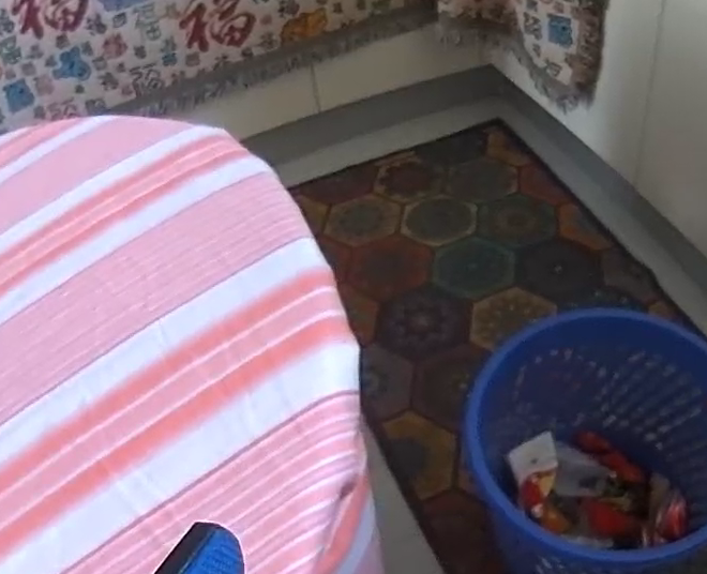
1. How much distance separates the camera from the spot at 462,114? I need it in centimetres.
129 centimetres
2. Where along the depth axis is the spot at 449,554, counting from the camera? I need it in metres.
0.69 metres
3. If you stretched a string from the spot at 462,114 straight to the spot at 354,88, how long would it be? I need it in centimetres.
24 centimetres
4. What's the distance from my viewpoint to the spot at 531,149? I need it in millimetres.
1190 millimetres
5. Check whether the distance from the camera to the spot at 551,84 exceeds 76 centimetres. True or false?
true
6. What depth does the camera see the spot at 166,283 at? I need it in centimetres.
40 centimetres
